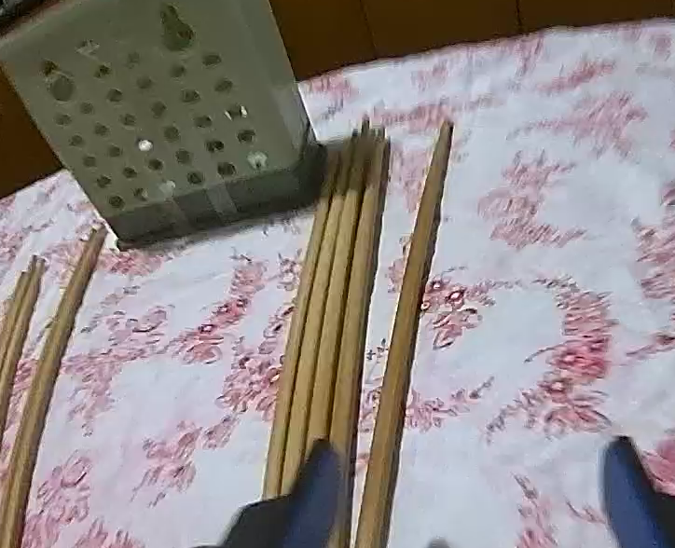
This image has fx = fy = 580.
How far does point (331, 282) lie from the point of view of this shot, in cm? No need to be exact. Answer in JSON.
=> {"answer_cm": 24}
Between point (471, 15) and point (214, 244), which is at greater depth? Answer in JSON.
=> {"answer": "point (471, 15)"}
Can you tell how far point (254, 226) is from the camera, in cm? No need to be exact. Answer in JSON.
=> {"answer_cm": 30}
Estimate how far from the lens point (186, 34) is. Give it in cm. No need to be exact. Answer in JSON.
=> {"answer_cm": 23}
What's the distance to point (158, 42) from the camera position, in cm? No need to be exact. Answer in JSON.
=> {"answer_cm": 23}
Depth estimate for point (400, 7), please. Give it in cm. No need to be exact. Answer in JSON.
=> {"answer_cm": 132}
